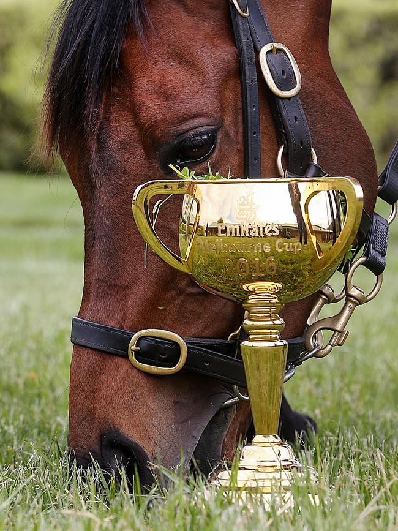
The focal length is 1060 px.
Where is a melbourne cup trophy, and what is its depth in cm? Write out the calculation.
Position in the image: (260, 277)
Endpoints: (255, 179), (270, 498)
Apparent span = √((270 - 255)² + (498 - 179)²) = 319 px
True span ≈ 31.5 cm
Distance = focal length · true span / apparent span = 1060 · 31.5 / 319 = 104.7 cm
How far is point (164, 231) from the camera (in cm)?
112.7
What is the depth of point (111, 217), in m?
1.123
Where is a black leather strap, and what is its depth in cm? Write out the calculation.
Position in the image: (169, 350)
Endpoints: (72, 335), (294, 359)
Apparent span = √((294 - 72)² + (359 - 335)²) = 223 px
True span ≈ 23.4 cm
Distance = focal length · true span / apparent span = 1060 · 23.4 / 223 = 111.2 cm
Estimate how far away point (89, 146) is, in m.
1.139
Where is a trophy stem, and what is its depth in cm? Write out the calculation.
Position in the image: (266, 401)
Endpoints: (262, 282), (267, 502)
Apparent span = √((267 - 262)² + (502 - 282)²) = 220 px
True span ≈ 21.9 cm
Distance = focal length · true span / apparent span = 1060 · 21.9 / 220 = 105.5 cm
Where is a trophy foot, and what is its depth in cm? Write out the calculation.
Position in the image: (267, 473)
Endpoints: (218, 474), (316, 474)
Apparent span = 316 - 218 = 98 px
True span ≈ 9.4 cm
Distance = focal length · true span / apparent span = 1060 · 9.4 / 98 = 101.7 cm
